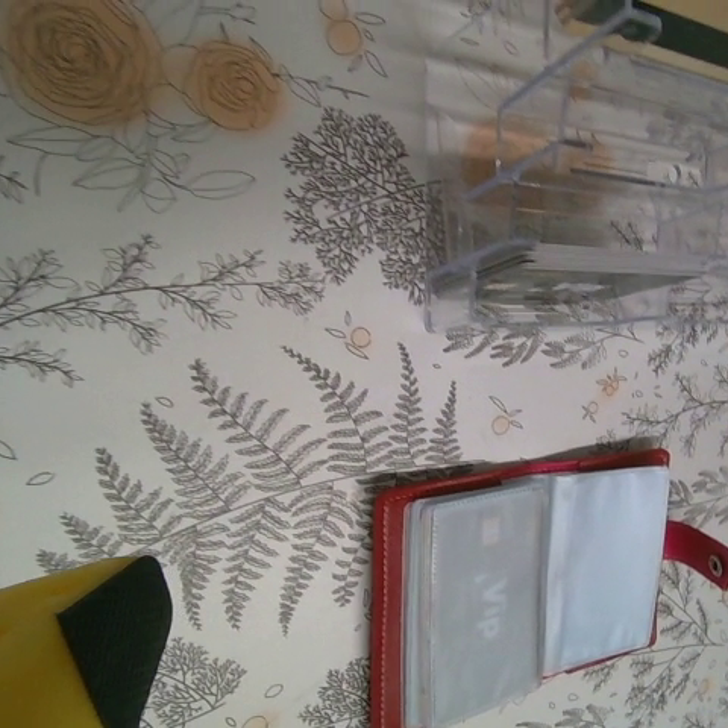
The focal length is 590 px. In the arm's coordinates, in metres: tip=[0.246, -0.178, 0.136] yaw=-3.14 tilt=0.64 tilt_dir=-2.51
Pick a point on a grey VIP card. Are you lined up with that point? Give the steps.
Grey VIP card: at (484, 601)
Where the gripper would land if lowered straight down: (260, 440)
Gap right in the image ≈ 0.085 m
Gap up in the image ≈ -0.076 m
Image right, in the arm's axes = (cos(yaw), sin(yaw)) = (cos(-3.14), sin(-3.14)) = (-1.000, -0.002)
Image up, in the arm's axes = (-sin(yaw), cos(yaw)) = (0.002, -1.000)
Move = gap right × image right + gap up × image up = 0.085 × (-1.000, -0.002) + (-0.076) × (0.002, -1.000) = (-0.085, 0.076) m
New position = tip + move = (0.246, -0.178) + (-0.085, 0.076) = (0.161, -0.102) m
Distance to move = √((-0.085)² + 0.076²) = 0.114 m
Lined up (within 0.02 m)? 0.114 ≥ 0.02, so no
